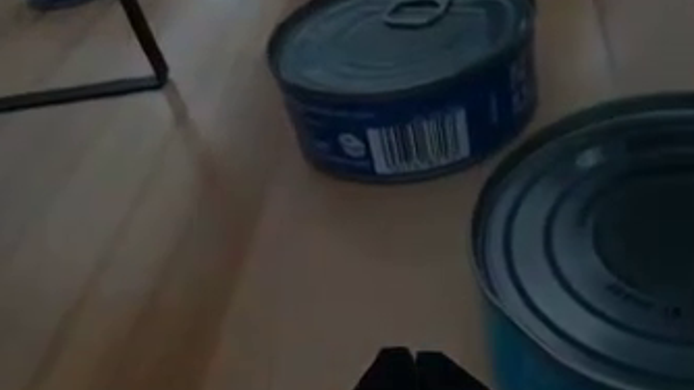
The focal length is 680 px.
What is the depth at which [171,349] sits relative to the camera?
17.4 cm

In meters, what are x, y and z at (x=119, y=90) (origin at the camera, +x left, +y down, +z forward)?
(0.098, -0.045, 0.300)

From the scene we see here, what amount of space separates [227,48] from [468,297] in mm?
192

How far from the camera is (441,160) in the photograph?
200mm

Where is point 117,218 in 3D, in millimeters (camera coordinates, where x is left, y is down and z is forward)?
(76, 8, 227)

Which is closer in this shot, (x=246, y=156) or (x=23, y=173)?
(x=246, y=156)

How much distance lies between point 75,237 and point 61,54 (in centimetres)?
16.2

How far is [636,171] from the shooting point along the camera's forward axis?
0.419 ft

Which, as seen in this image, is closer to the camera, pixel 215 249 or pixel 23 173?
pixel 215 249

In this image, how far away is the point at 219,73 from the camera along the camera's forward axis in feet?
0.965

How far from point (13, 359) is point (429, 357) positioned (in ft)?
0.450

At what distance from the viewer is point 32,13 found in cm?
41.2

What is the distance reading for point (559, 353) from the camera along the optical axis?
0.339 feet

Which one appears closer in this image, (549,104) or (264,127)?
(549,104)

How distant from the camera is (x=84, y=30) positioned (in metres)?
0.371

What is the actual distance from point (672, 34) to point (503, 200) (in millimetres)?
146

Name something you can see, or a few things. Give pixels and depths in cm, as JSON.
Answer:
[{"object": "blue tin", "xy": [406, 67], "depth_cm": 19.6}]

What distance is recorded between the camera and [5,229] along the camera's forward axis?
23.8cm
